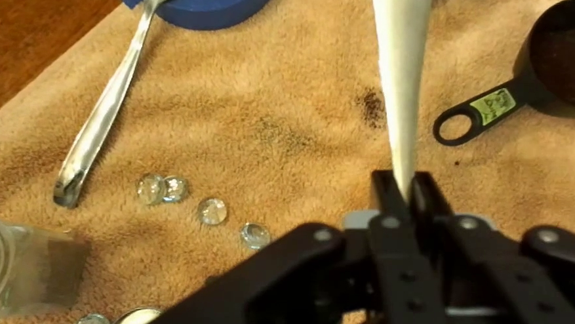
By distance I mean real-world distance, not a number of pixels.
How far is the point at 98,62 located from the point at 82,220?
108 millimetres

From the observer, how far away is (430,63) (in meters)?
0.348

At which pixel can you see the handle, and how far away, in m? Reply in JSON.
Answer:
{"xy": [517, 96], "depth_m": 0.306}

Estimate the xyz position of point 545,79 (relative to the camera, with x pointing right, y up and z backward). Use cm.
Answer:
(18.5, 6.0, -33.6)

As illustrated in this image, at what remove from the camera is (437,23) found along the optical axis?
357 mm

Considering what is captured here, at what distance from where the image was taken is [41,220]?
309 millimetres

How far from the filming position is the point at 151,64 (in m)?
0.339

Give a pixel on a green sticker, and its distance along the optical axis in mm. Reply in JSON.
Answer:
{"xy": [494, 105], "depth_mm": 305}

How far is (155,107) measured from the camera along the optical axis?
329mm

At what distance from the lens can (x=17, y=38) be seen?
0.345m

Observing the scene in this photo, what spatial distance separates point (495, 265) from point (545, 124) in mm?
288

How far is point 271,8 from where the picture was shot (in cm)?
35.7

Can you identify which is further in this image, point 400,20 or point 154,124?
point 154,124

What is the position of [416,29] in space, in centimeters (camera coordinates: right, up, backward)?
(4.6, 4.7, -16.9)

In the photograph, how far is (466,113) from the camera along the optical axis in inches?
12.10

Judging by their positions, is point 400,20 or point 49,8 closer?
point 400,20

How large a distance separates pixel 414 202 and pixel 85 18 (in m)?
0.297

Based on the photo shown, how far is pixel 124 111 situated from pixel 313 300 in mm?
244
